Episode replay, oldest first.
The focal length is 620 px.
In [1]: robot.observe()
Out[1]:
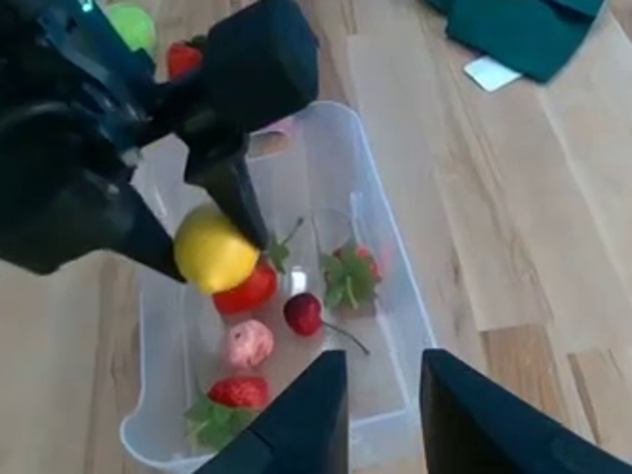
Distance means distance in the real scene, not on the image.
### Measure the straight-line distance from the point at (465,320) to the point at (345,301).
The distance is about 2.9 inches.

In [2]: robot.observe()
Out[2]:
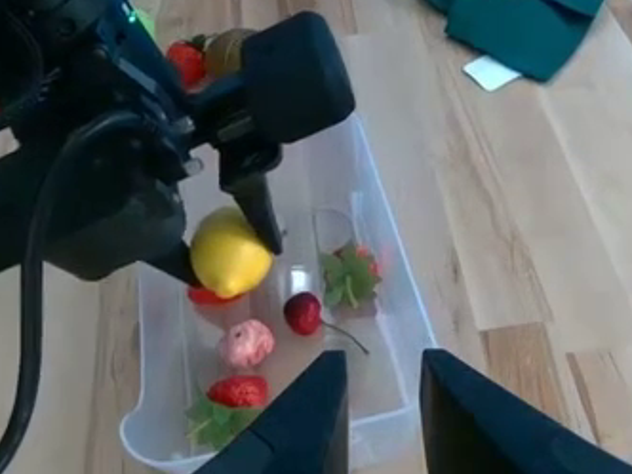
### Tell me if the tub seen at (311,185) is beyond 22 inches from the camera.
No.

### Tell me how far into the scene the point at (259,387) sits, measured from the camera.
I'd estimate 13.3 inches.

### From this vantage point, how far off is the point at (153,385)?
The camera is 14.2 inches from the point at (153,385).

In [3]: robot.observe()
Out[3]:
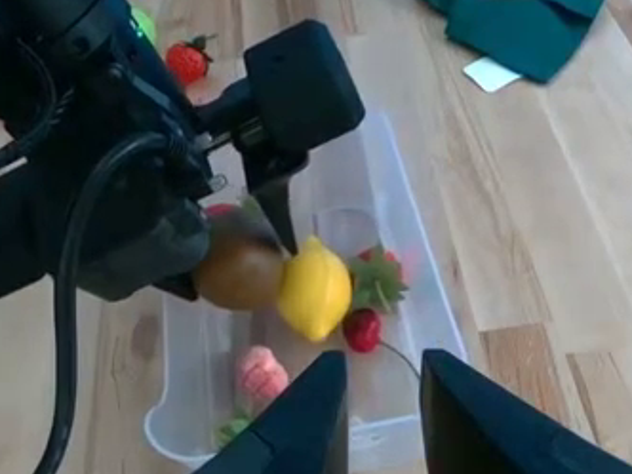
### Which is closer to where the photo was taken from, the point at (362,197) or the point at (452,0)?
That's the point at (362,197).

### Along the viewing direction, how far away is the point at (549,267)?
Roughly 14.9 inches from the viewpoint.

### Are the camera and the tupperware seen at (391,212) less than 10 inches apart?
No.

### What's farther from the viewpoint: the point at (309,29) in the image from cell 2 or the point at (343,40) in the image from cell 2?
The point at (343,40) in the image from cell 2 is further away.

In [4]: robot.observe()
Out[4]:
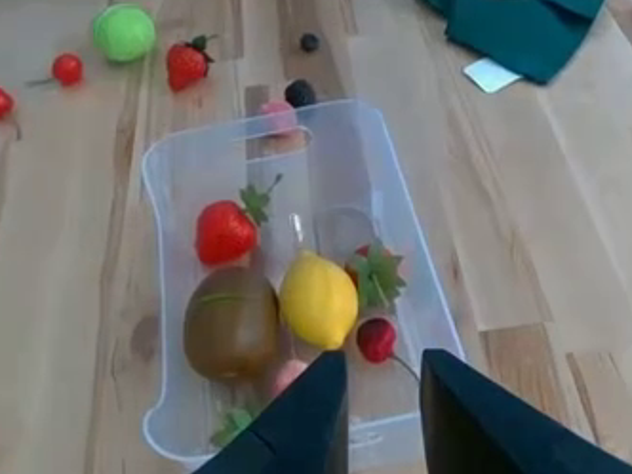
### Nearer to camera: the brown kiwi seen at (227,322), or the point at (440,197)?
The brown kiwi seen at (227,322), by the look of it.

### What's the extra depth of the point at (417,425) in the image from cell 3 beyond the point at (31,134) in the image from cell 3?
About 5.1 inches.

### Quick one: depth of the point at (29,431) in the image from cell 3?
The point at (29,431) in the image from cell 3 sits about 13.8 inches away.

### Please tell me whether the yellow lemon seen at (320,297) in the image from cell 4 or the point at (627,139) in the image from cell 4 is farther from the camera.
The point at (627,139) in the image from cell 4 is more distant.

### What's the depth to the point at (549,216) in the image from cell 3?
Depth: 15.9 inches.

